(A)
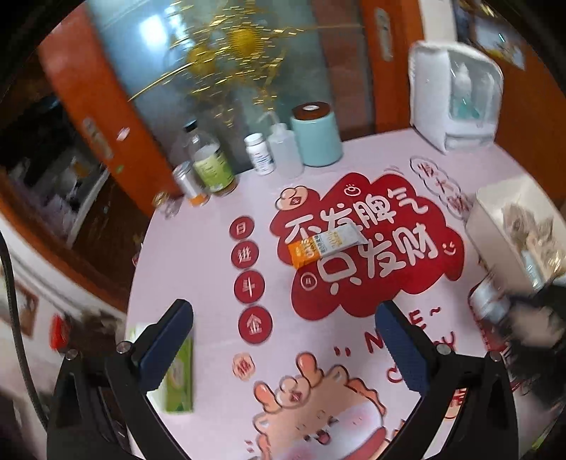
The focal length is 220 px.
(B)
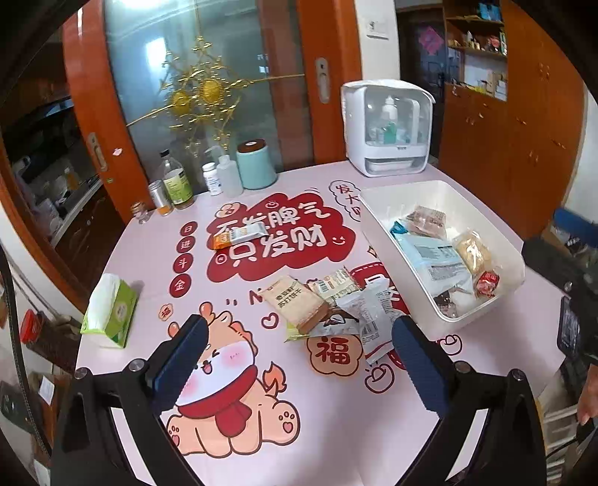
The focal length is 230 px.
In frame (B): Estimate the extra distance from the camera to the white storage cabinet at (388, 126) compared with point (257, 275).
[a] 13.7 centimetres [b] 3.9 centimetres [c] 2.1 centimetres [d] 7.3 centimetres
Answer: a
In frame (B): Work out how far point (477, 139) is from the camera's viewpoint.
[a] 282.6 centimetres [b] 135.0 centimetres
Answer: b
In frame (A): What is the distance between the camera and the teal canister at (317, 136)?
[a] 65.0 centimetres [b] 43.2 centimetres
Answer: b
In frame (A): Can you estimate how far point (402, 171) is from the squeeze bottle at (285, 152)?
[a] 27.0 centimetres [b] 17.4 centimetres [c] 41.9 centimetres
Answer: a
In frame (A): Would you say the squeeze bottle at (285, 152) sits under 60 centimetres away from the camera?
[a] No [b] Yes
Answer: b
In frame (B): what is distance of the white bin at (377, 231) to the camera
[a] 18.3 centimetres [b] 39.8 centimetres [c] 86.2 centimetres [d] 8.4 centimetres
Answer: b
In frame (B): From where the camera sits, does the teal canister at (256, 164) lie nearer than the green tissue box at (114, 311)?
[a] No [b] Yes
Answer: a
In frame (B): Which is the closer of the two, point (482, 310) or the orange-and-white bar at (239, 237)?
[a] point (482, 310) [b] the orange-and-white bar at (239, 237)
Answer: a
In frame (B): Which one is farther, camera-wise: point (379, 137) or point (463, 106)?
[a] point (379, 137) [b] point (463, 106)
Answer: b
